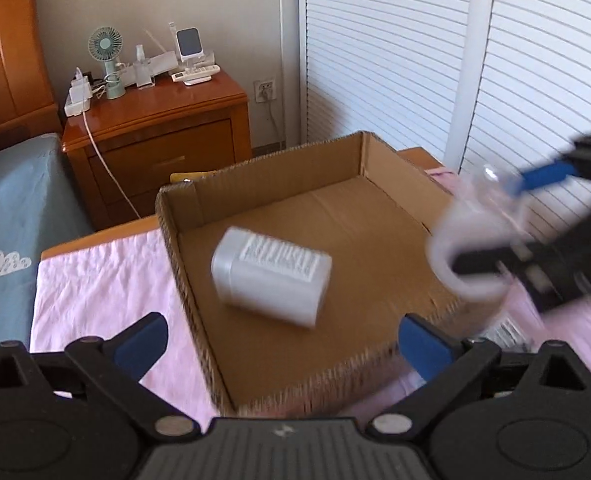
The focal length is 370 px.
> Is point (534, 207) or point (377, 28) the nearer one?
point (534, 207)
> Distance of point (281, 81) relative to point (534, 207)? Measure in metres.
about 1.040 metres
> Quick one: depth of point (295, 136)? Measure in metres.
about 1.476 metres
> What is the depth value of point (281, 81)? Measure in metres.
about 1.308 metres
